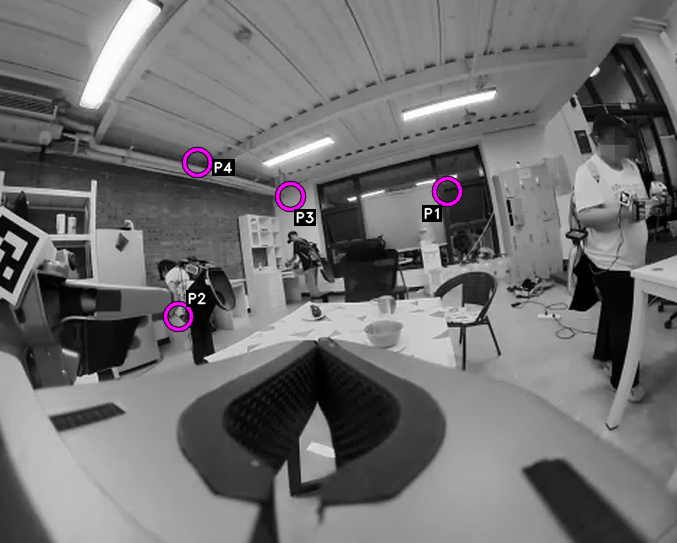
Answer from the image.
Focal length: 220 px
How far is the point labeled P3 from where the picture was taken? ~4.78 metres
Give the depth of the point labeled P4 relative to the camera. ~3.14 metres
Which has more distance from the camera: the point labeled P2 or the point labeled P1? the point labeled P1
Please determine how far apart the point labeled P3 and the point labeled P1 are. ~3.42 metres
